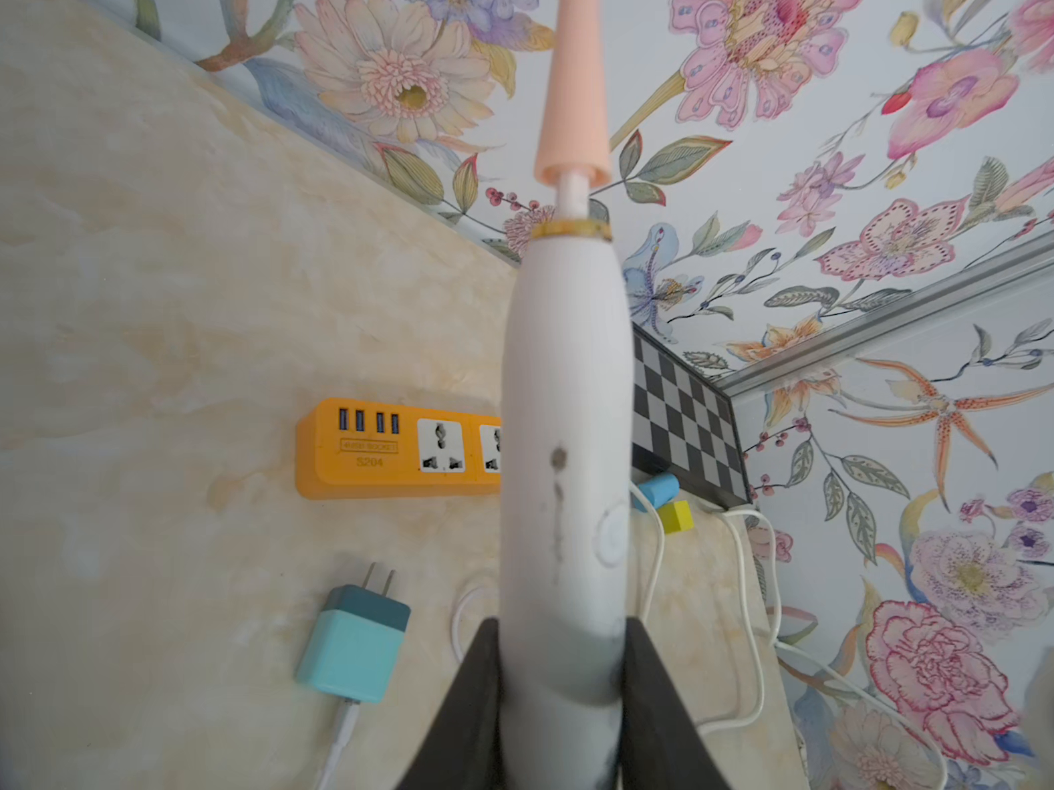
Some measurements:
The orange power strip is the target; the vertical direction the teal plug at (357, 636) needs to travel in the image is up.
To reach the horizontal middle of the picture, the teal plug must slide right.
